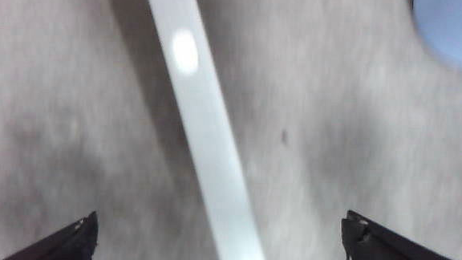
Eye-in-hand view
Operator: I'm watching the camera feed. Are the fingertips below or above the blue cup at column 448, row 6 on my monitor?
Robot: below
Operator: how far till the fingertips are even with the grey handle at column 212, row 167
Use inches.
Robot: 0.9 in
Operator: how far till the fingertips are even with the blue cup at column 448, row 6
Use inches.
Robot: 1.7 in
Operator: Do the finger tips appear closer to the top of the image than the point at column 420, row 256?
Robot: yes
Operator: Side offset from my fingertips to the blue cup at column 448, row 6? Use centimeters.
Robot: 9.1 cm right
